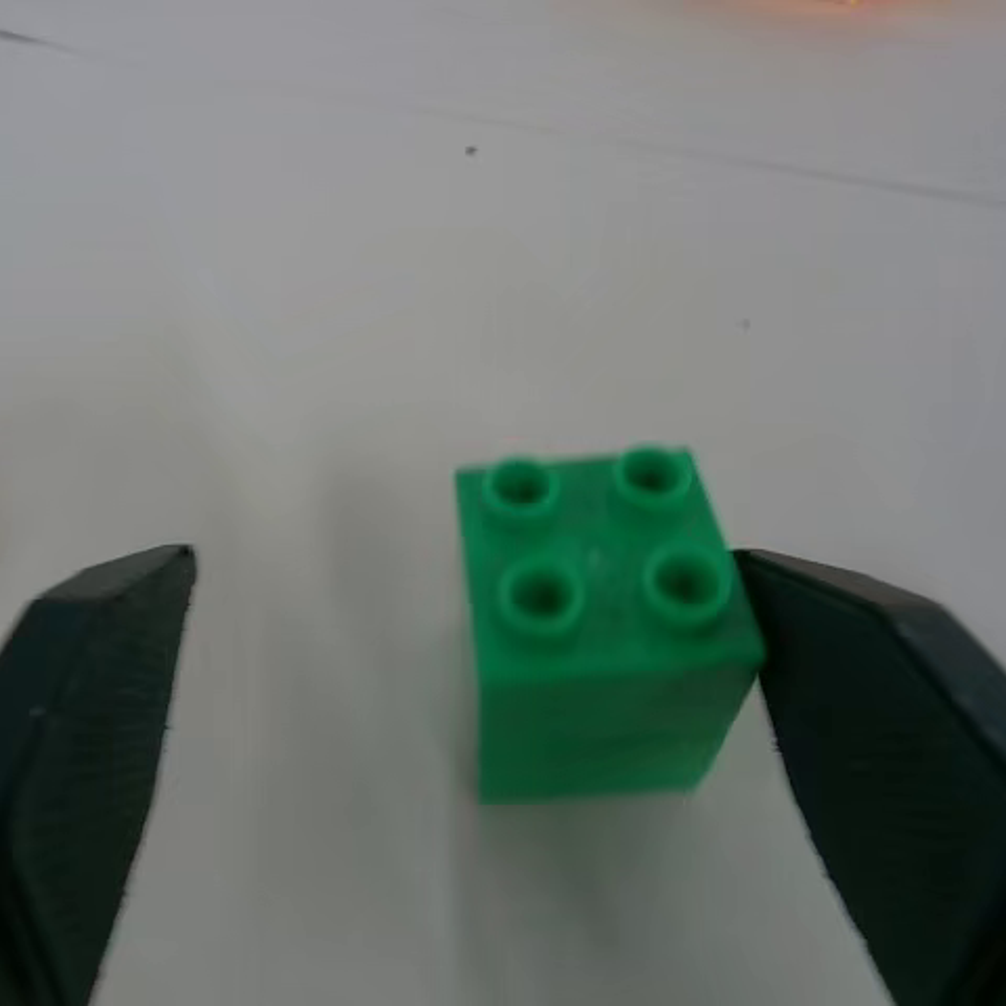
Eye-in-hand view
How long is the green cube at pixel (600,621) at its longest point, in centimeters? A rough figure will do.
5 cm
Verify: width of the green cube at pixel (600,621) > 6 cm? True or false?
false
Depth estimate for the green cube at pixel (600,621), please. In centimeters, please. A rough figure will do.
9 cm
